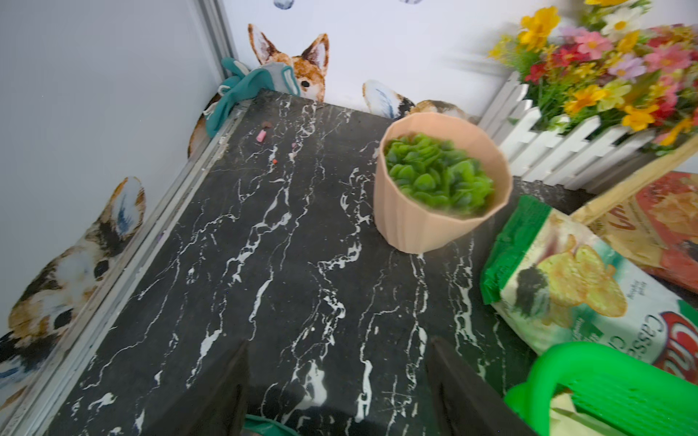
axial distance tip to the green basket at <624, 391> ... 6 cm
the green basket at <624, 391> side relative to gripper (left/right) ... Right
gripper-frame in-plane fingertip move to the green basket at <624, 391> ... Right 24 cm, then down 13 cm
